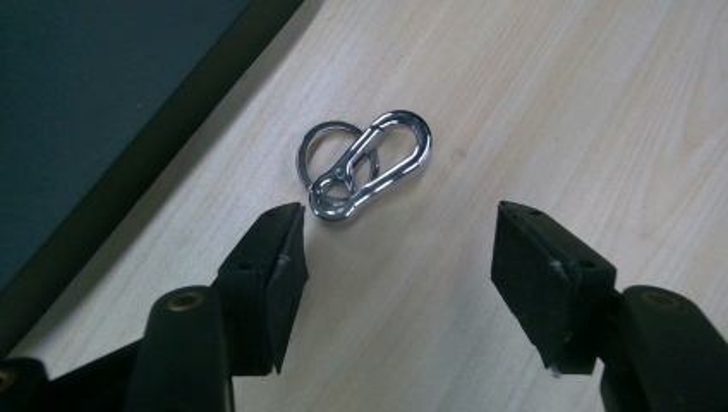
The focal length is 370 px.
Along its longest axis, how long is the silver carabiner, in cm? Best guess, 4.8 cm.
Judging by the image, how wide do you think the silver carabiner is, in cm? It measures about 3.0 cm.
